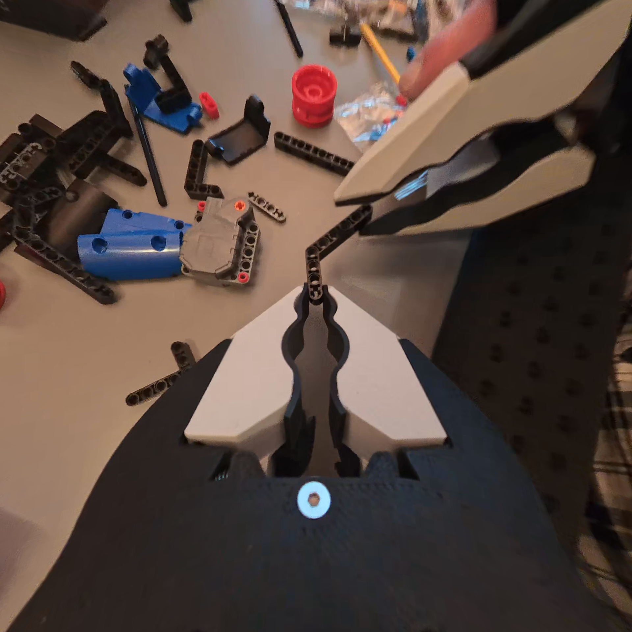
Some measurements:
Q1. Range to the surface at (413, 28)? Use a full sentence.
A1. The surface at (413, 28) has a depth from the camera of 0.209 m.

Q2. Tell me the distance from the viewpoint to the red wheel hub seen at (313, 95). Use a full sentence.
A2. The scene depth at the red wheel hub seen at (313, 95) is 0.188 m.

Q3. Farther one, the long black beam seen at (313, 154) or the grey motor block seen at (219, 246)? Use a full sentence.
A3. Ranking the long black beam seen at (313, 154) and the grey motor block seen at (219, 246) by depth, the farther comes out as the long black beam.

